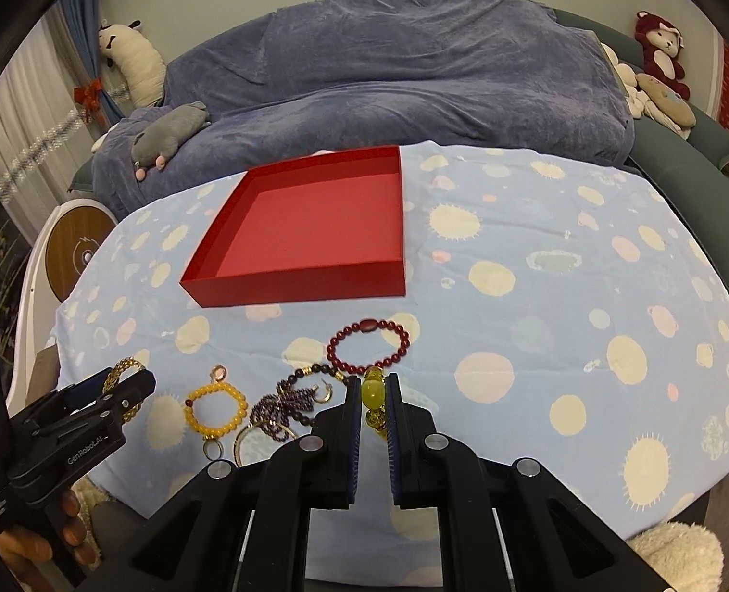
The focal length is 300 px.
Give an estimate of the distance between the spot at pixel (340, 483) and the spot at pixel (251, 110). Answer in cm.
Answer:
149.6 centimetres.
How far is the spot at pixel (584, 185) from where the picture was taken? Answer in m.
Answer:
0.357 metres.
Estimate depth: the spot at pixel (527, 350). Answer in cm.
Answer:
22.3 centimetres.
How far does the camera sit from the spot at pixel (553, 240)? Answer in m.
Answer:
0.294 metres.
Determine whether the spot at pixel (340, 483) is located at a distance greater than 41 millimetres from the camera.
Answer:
Yes.
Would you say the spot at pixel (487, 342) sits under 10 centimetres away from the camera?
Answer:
No.
